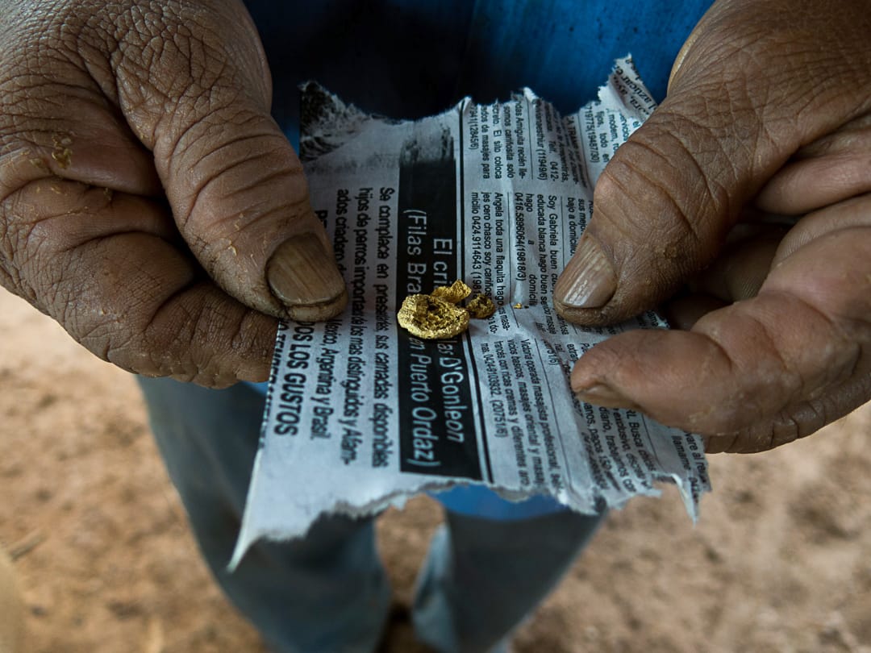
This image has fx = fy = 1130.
Checking: how far is the small gold nugget at pixel (443,312) from my camera right now? Report lengths in inches. Digits only.
8.9
Quick one: depth of the newspaper clipping? Report lengths in inches. Digits only.
8.5
What's the distance from my viewpoint to the surface at (741,331)? Report lengths in inches. Digits only.
7.7
i need the depth for the surface at (234,110)
Report lengths in inches. Digits only.
8.4
Give the depth of the surface at (178,314) relative to the camera. Report lengths in inches. Digits only.
8.5
